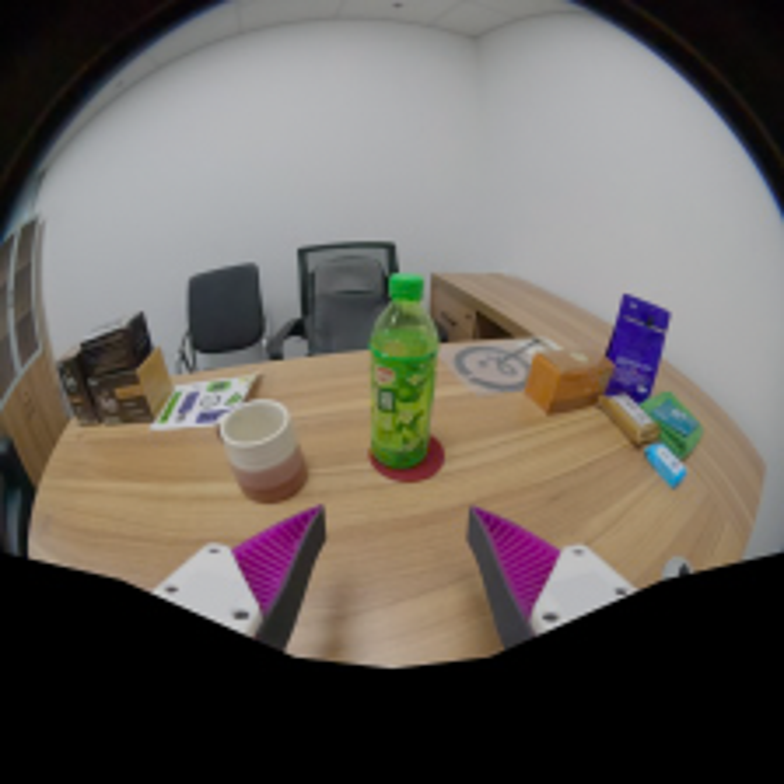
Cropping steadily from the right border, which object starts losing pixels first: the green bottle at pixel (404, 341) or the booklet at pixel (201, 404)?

the green bottle

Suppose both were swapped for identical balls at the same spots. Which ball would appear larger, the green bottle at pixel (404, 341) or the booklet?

the green bottle

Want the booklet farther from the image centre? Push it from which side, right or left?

right

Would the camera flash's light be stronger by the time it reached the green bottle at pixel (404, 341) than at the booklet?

yes

